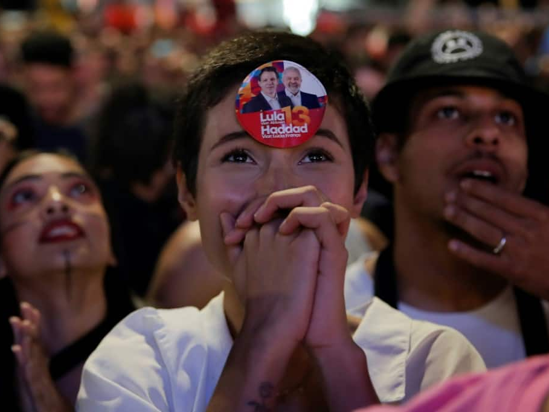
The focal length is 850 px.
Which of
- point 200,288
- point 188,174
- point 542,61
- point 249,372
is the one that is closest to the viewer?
point 249,372

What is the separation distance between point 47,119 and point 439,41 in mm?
3430

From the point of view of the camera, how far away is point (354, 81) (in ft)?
6.41

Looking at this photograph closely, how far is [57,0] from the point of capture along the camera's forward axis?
9.72 meters

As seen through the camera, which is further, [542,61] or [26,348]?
[542,61]

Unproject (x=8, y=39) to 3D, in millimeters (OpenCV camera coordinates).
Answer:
(-2348, -1470, 7482)

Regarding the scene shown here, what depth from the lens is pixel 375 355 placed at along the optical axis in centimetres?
179

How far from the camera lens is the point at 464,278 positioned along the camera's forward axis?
8.16 feet

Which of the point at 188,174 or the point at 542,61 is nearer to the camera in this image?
the point at 188,174

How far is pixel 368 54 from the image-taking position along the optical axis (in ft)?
23.9

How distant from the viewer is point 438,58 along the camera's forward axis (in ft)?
8.13

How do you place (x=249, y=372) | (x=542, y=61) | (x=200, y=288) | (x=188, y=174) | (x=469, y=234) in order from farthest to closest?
1. (x=542, y=61)
2. (x=200, y=288)
3. (x=469, y=234)
4. (x=188, y=174)
5. (x=249, y=372)

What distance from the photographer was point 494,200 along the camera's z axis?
2309 millimetres

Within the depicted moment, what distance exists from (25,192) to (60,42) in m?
2.92

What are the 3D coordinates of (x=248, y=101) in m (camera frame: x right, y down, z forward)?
(-0.05, -0.21, 1.68)

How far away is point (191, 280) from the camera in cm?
316

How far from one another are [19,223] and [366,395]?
1.38 m

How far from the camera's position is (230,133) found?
1.73 metres

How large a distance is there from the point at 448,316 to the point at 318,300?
39.1 inches

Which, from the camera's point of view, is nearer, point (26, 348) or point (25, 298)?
point (26, 348)

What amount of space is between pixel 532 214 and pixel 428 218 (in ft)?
1.05

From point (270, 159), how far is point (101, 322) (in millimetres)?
1065

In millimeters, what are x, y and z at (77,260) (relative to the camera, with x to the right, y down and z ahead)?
(-573, 157, 2466)
